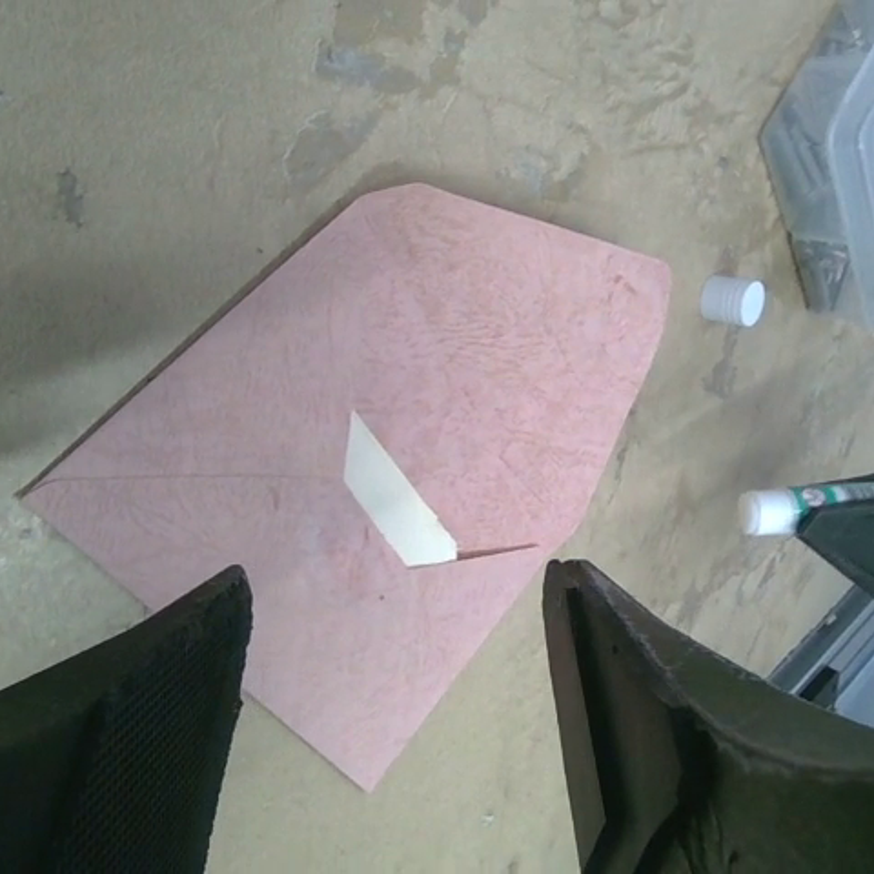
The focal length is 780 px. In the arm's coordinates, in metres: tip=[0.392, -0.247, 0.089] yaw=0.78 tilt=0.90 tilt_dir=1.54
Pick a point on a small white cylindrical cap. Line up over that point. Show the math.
Small white cylindrical cap: at (732, 301)
Spot straight below the gripper: (222, 479)
Error right in the image ≈ 0.230 m
Error up in the image ≈ 0.032 m
Image right, in the arm's axes = (cos(yaw), sin(yaw)) = (cos(0.78), sin(0.78)) = (0.711, 0.703)
Image up, in the arm's axes = (-sin(yaw), cos(yaw)) = (-0.703, 0.711)
Move = error right × image right + error up × image up = 0.230 × (0.711, 0.703) + 0.032 × (-0.703, 0.711) = (0.141, 0.184) m
Target = tip + move = (0.392, -0.247) + (0.141, 0.184) = (0.533, -0.063) m
Length of the move = √(0.141² + 0.184²) = 0.232 m
Lined up already (within 0.02 m)? 0.232 ≥ 0.02, so no
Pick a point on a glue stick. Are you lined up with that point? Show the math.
Glue stick: at (776, 508)
Spot straight below the gripper: (222, 479)
Error right in the image ≈ 0.195 m
Error up in the image ≈ -0.041 m
Image right, in the arm's axes = (cos(yaw), sin(yaw)) = (cos(0.78), sin(0.78)) = (0.711, 0.703)
Image up, in the arm's axes = (-sin(yaw), cos(yaw)) = (-0.703, 0.711)
Move = error right × image right + error up × image up = 0.195 × (0.711, 0.703) + (-0.041) × (-0.703, 0.711) = (0.167, 0.108) m
Target = tip + move = (0.392, -0.247) + (0.167, 0.108) = (0.559, -0.139) m
Length of the move = √(0.167² + 0.108²) = 0.199 m
Lined up (within 0.02 m)? 0.199 ≥ 0.02, so no
